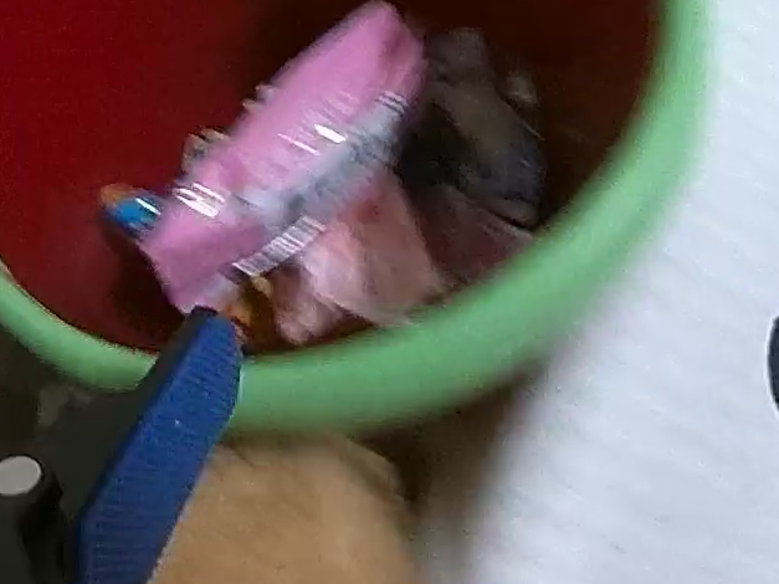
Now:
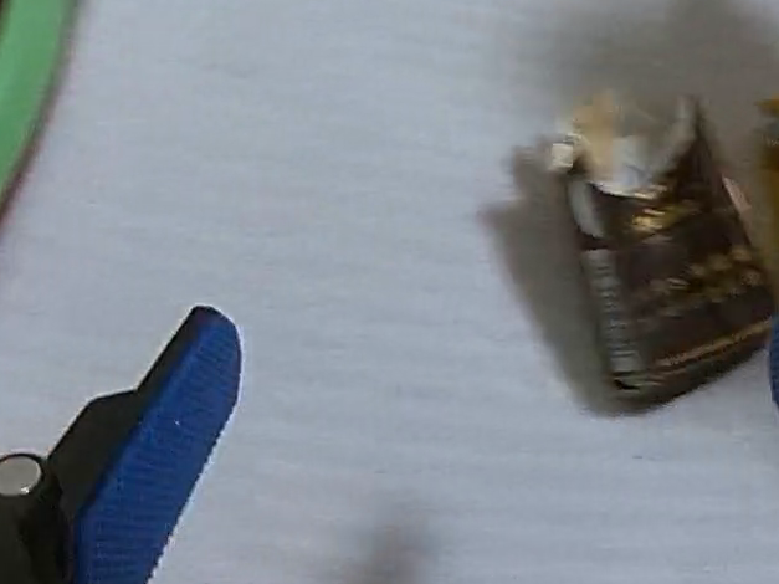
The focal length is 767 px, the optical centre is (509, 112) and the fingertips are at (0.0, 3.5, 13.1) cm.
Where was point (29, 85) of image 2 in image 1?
[691, 103]
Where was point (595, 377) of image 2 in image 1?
out of view
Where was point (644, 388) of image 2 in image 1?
out of view
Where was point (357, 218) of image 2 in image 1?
out of view
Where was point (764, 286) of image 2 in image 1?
out of view
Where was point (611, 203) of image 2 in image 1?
out of view
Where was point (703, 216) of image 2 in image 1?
out of view
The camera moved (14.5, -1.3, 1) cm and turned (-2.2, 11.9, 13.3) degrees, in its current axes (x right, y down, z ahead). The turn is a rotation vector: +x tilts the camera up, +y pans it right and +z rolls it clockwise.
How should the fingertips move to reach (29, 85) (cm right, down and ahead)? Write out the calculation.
In image 1: (691, 103)
Lens distortion: too large to triangulate
Depth by eye ≈ 19.3 cm
Right of the camera ≈ -14.1 cm
Down from the camera ≈ -0.8 cm
From the fingertips = (right, down, depth) - fingertips = (-14.1, -0.8, 19.3) - (0.0, 3.5, 13.1) = (-14.1, -4.3, 6.2) cm
If I closed now, would that point be between the fingertips? no
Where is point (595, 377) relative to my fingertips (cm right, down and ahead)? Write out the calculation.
In image 1: out of view, so can't triangulate
Depth by eye ≈ 20.3 cm
Right of the camera ≈ 2.4 cm
Down from the camera ≈ 7.3 cm
From the fingertips = (right, down, depth) - fingertips = (2.4, 7.3, 20.3) - (0.0, 3.5, 13.1) = (2.4, 3.8, 7.2) cm
If I closed now, would that point be between the fingertips? no
